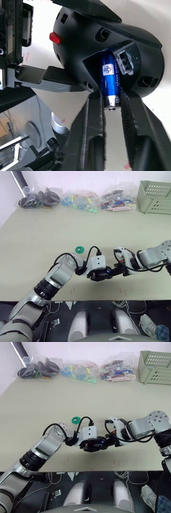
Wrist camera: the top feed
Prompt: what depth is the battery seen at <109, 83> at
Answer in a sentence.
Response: It's 9.5 cm away.

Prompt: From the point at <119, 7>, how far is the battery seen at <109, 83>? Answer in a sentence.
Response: It comes to 6.3 cm.

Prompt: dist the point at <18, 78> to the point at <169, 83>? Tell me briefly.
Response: 11.8 cm

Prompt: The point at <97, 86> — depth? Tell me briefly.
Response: Around 10.2 cm.

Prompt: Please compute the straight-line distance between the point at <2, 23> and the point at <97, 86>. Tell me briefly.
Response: Somewhere around 7.0 cm.

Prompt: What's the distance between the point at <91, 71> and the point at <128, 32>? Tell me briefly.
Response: Just about 3.7 cm.

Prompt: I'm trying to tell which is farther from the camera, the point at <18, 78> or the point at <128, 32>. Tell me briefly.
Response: The point at <18, 78>, I'd say.

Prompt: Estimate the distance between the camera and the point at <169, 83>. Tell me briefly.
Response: Roughly 9.8 cm.

